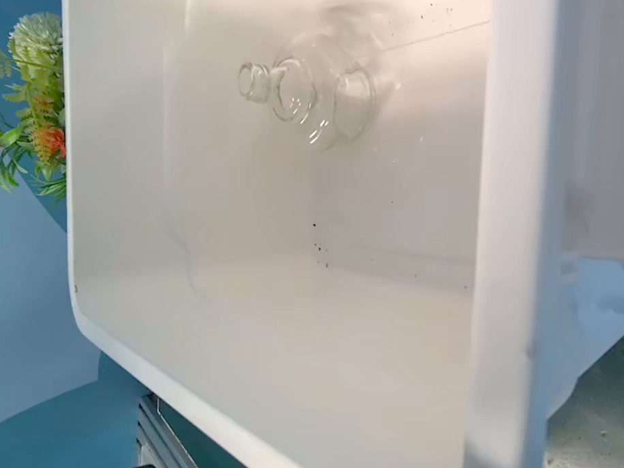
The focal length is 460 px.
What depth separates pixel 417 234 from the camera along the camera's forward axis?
0.31m

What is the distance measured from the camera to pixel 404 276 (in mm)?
319

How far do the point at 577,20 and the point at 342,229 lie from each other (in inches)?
11.77

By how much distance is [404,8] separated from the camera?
0.31 metres

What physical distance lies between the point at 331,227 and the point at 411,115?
0.367ft

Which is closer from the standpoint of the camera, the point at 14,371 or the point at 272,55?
the point at 272,55

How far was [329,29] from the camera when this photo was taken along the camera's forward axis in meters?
0.34

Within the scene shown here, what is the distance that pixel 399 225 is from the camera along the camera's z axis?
0.32 m

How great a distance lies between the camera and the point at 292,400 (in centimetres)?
17.0

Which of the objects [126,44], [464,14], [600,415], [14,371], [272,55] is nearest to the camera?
[600,415]

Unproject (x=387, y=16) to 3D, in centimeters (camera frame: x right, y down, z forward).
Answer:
(5.2, -13.7, 31.4)

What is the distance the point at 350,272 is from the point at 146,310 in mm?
142

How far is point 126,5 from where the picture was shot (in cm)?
33.4

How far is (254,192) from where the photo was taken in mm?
381

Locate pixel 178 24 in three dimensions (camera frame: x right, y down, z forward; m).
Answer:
(-0.087, -0.133, 0.349)

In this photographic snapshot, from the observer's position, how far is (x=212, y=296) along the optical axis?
1.062 ft

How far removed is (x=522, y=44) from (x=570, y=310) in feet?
0.17

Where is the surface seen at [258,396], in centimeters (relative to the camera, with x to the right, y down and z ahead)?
(-1.9, 5.7, 17.7)

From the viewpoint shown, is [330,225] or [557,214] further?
[330,225]

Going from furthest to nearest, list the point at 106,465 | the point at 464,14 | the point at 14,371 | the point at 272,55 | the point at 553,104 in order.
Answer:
the point at 106,465 > the point at 14,371 > the point at 272,55 > the point at 464,14 > the point at 553,104

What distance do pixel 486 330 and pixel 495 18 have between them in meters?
0.05

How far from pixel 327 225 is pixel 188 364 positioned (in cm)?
19.3

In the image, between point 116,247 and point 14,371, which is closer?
point 116,247
